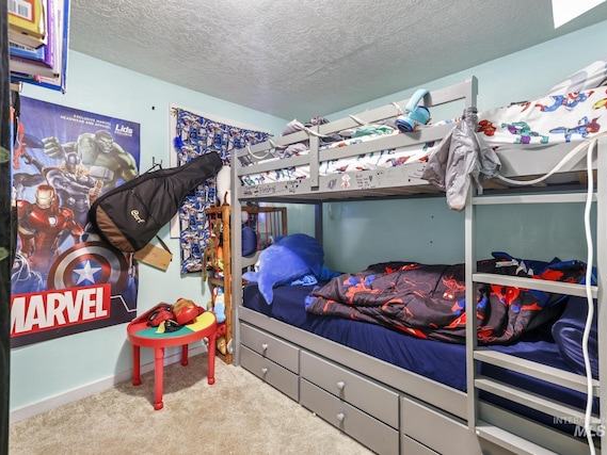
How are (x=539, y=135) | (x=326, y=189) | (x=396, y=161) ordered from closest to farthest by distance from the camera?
(x=539, y=135) < (x=396, y=161) < (x=326, y=189)

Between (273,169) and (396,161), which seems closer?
(396,161)

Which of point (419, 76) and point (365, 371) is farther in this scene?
point (419, 76)

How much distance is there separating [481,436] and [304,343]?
1.07 metres

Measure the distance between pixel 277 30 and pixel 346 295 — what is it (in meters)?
1.74

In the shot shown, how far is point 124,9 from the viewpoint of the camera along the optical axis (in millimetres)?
1631

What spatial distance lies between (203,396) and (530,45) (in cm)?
340

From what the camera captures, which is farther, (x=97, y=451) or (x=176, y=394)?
(x=176, y=394)

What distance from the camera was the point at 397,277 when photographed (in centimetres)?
193

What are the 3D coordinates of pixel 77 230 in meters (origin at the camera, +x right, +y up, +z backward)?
(-1.67, -0.02, -2.08)

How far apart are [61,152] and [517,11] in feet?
10.0

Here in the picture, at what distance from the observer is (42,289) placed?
75.9 inches

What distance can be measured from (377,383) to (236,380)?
3.95 feet

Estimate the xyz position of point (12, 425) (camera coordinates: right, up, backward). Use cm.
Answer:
(-187, -127, -179)

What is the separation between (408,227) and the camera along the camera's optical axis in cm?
268

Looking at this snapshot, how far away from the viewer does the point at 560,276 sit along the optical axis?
155 centimetres

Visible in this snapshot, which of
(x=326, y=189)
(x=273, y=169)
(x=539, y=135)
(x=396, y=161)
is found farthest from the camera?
(x=273, y=169)

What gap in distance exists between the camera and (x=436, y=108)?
259 centimetres

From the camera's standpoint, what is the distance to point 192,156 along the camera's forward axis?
2.67 m

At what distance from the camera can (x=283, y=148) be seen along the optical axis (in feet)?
7.31

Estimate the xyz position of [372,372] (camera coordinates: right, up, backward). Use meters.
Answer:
(0.39, -0.82, -1.69)

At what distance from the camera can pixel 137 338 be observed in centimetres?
200

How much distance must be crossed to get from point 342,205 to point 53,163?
2484mm
